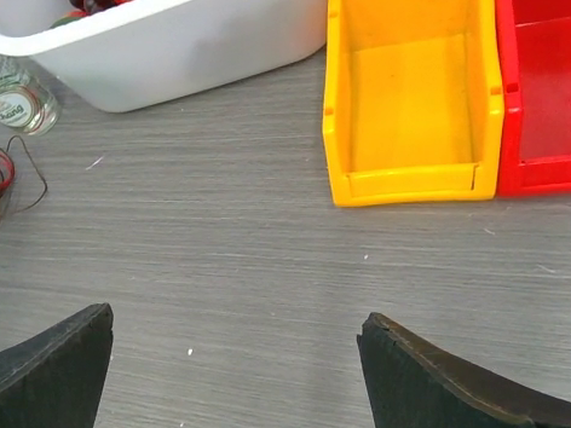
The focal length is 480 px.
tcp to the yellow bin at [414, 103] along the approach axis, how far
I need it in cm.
29cm
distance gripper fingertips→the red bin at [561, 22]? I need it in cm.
42cm
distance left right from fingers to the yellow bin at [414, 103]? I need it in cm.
right 15cm
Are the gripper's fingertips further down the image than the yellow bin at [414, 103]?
yes
